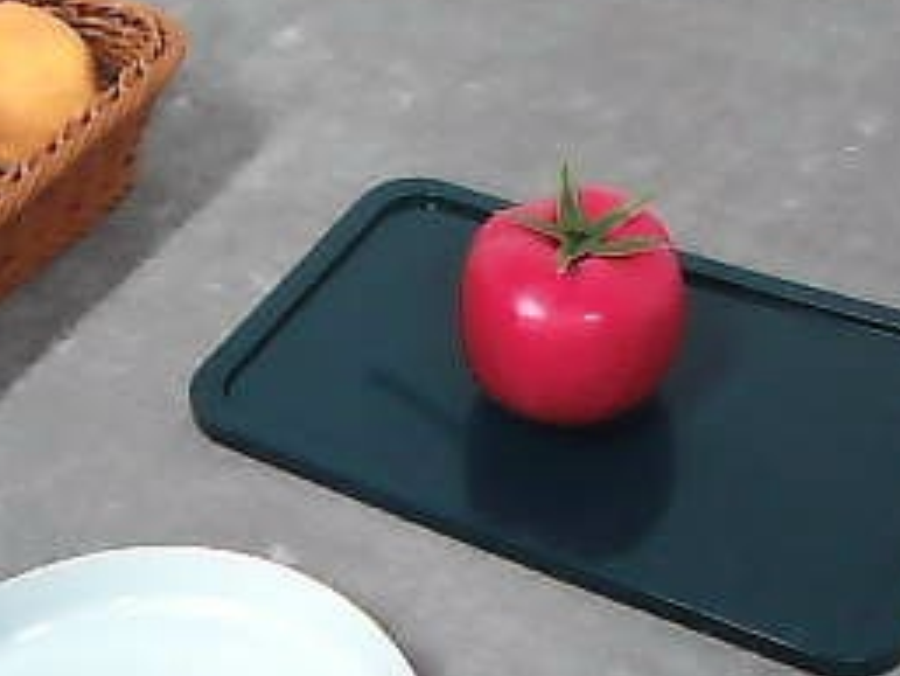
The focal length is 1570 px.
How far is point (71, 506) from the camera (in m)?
0.55
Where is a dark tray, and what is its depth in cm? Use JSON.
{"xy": [789, 506], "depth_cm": 51.6}
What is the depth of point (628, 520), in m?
0.52
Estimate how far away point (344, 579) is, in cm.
51.7
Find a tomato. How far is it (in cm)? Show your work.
Position in the image: (569, 295)
Opposite edges: (534, 418), (610, 189)
Span in the image = √((610 − 534)² + (418 − 189)²) = 241 px
Actual span ≈ 8.2 cm
Distance = focal length × actual span ÷ span in the image = 1570 × 8.2 ÷ 241 = 53.4 cm
